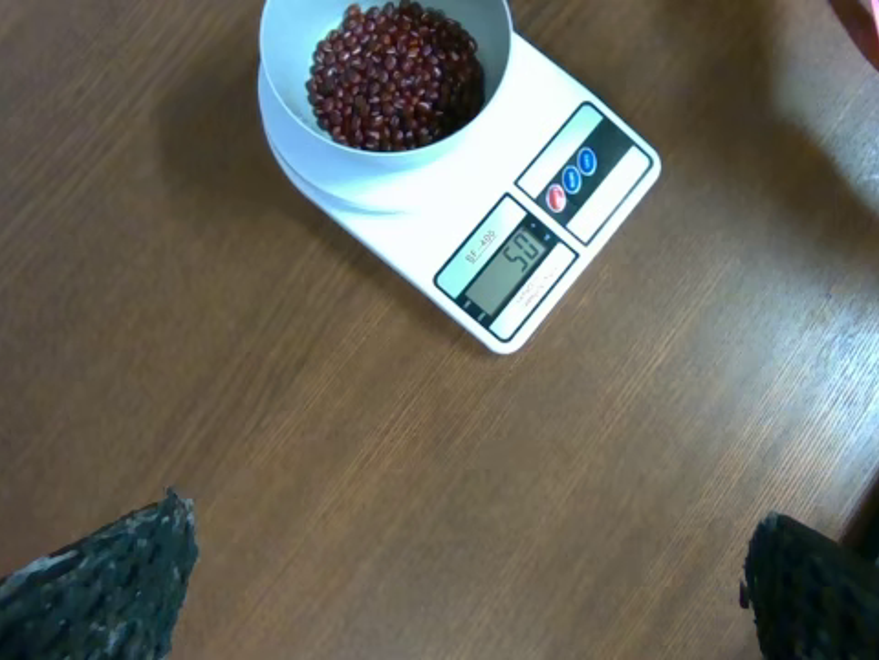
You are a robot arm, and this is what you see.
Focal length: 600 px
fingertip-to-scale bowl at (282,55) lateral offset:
Left 10 centimeters
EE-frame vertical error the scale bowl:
Up 7 centimeters
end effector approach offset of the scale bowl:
25 centimeters
